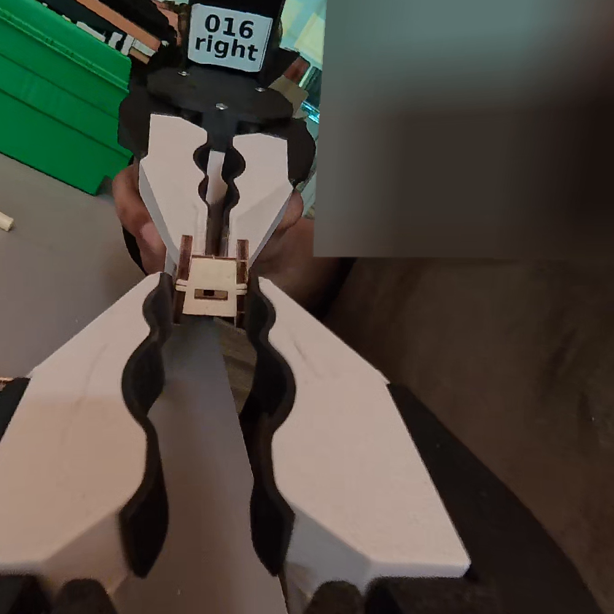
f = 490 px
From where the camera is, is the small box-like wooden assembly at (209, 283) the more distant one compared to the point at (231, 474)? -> no
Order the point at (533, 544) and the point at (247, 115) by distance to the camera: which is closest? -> the point at (533, 544)
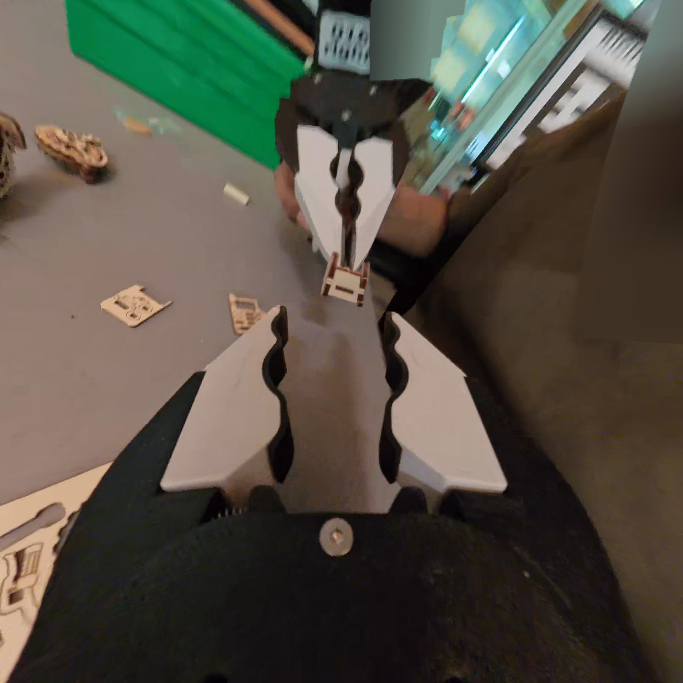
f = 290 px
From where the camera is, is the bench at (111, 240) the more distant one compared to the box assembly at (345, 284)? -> yes
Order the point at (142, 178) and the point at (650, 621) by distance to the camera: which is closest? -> the point at (650, 621)
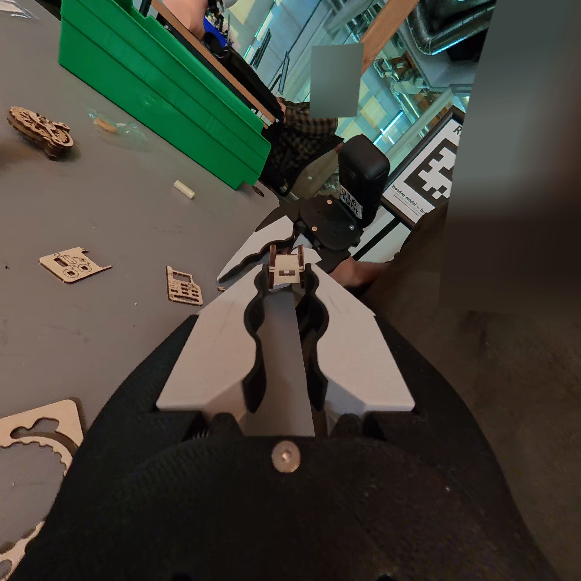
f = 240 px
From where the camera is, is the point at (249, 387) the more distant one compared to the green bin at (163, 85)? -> no
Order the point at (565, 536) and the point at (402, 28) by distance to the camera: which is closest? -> the point at (565, 536)
